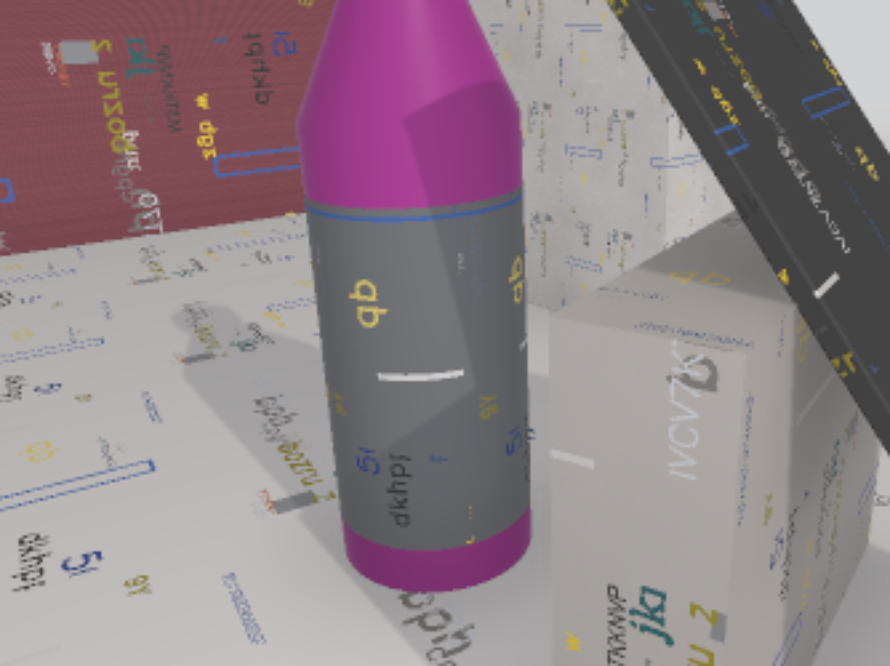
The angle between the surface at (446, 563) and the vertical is 0°.
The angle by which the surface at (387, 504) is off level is 90°.
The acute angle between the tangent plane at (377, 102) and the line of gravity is 25°.
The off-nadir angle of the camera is 70°.
